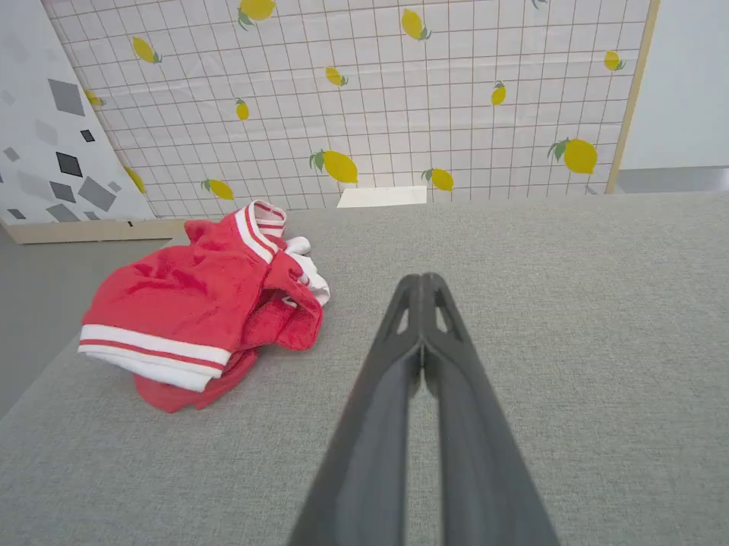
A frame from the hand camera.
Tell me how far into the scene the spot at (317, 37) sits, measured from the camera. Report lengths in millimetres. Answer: 758
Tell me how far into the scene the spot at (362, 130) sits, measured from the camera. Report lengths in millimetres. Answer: 870
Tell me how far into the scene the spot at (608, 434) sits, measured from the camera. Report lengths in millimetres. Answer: 191
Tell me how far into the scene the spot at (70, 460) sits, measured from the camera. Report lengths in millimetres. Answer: 250
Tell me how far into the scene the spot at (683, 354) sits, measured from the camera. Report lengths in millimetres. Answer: 215
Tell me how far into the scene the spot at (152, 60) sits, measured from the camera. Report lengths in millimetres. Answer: 842
